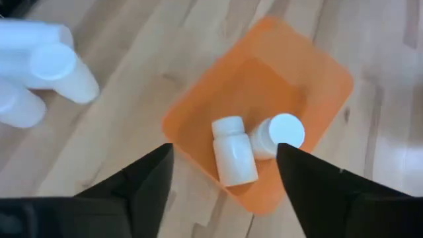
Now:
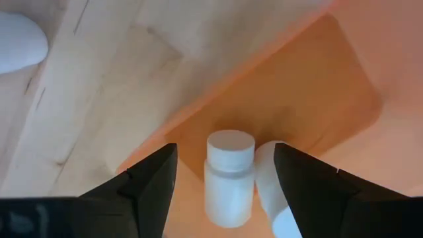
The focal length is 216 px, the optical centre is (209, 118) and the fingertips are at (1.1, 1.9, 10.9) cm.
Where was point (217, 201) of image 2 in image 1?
[230, 156]
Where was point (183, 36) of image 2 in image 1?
[185, 72]
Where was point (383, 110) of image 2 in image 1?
[308, 101]
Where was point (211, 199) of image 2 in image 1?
[222, 160]
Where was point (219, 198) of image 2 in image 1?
[230, 151]
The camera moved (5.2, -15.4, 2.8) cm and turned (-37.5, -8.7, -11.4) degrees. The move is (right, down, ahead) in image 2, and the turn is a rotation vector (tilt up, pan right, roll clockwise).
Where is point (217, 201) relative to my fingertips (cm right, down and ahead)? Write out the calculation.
Match in image 1: (230, 156)
Lens distortion: small
Without the rotation = (230, 156) rotated by (37.5, 8.7, 11.4) degrees = (276, 13)
Disparity in y = 13 − 201 = -188 px
Pixels from centre = 13 − 118 = -105 px
Depth = (focal length × move down − pixels from centre × move ahead) ÷ disparity = (216 × (-15.4) − (-105) × 2.8) ÷ (-188) = (-3326.4 − (-294)) ÷ (-188) = -3032.4 ÷ (-188) = 16.1 cm
Right of the camera = (x − centre x) × depth ÷ focal length = (217 − 209) × 16.1 ÷ 216 = 0.6 cm
Down from the camera = (y − centre y) × depth ÷ focal length = (201 − 118) × 16.1 ÷ 216 = 6.2 cm
Offset = (right, down, depth) − fingertips = (0.6, 6.2, 16.1) − (1.1, 1.9, 10.9) = (-0.5, 4.3, 5.2) cm
Between the fingers? no
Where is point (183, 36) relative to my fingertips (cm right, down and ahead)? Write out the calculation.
Match in image 1: (185, 72)
Lens distortion: small
Without the rotation = (185, 72) rotated by (37.5, 8.7, 11.4) degrees = (249, -137)
Disparity in y = -137 − 36 = -173 px
Pixels from centre = -137 − 118 = -255 px
Depth = (focal length × move down − pixels from centre × move ahead) ÷ disparity = (216 × (-15.4) − (-255) × 2.8) ÷ (-173) = (-3326.4 − (-714)) ÷ (-173) = -2612.4 ÷ (-173) = 15.1 cm
Right of the camera = (x − centre x) × depth ÷ focal length = (183 − 209) × 15.1 ÷ 216 = -1.8 cm
Down from the camera = (y − centre y) × depth ÷ focal length = (36 − 118) × 15.1 ÷ 216 = -5.7 cm
Offset = (right, down, depth) − fingertips = (-1.8, -5.7, 15.1) − (1.1, 1.9, 10.9) = (-2.9, -7.6, 4.2) cm
Between the fingers? no
